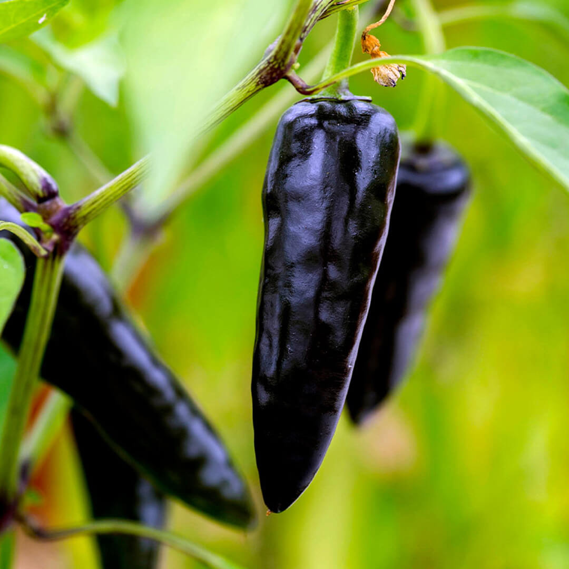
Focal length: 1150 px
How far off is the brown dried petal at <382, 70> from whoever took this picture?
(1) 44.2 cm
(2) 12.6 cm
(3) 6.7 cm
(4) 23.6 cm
(4)
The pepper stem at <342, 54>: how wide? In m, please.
0.004 m
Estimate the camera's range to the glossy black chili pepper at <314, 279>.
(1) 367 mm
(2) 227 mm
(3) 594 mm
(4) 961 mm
(2)
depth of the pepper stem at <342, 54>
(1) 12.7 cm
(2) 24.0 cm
(2)
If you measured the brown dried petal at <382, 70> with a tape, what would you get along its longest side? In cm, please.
1.2 cm
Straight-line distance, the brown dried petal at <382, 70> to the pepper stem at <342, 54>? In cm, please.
1.0 cm
